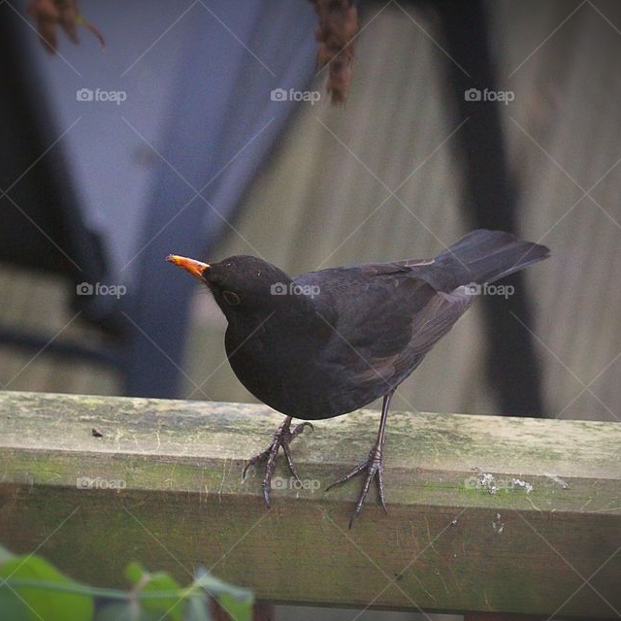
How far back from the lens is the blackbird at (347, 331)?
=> 0.800 meters.
